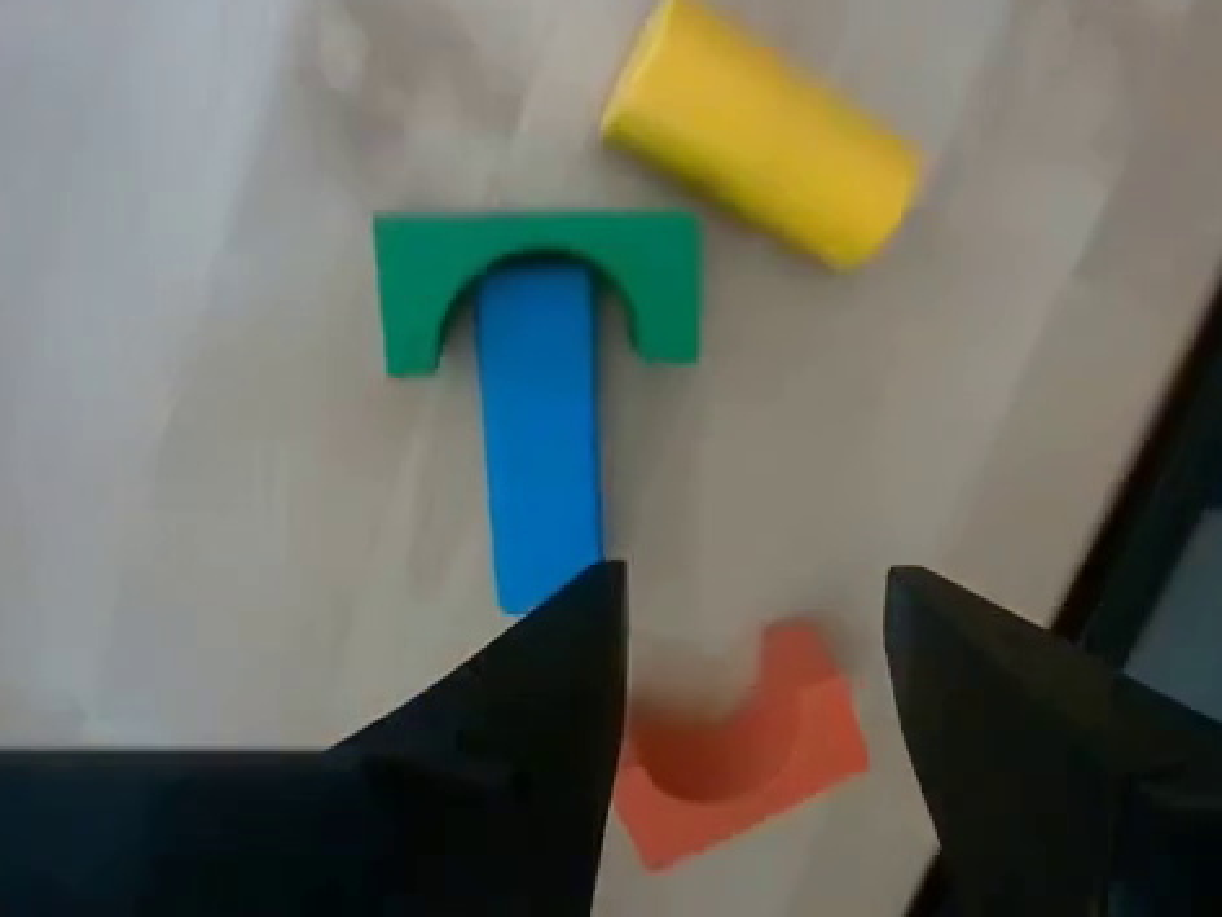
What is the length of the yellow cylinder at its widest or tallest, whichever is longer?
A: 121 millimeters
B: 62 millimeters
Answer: B
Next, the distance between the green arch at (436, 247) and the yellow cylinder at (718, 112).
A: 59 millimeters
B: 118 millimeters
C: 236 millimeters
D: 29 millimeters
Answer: A
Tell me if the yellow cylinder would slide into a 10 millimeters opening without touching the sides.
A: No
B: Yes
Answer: A
